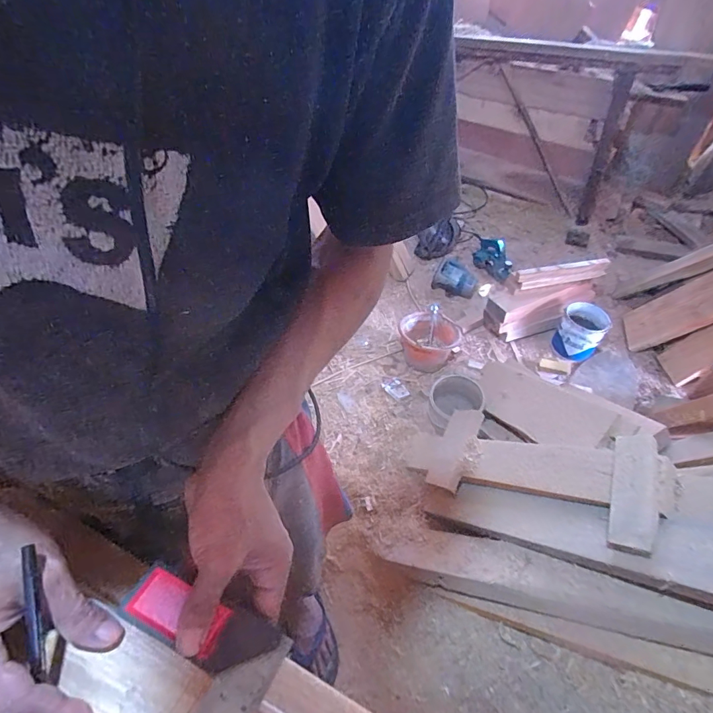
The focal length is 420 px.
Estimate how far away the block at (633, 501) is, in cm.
82.7
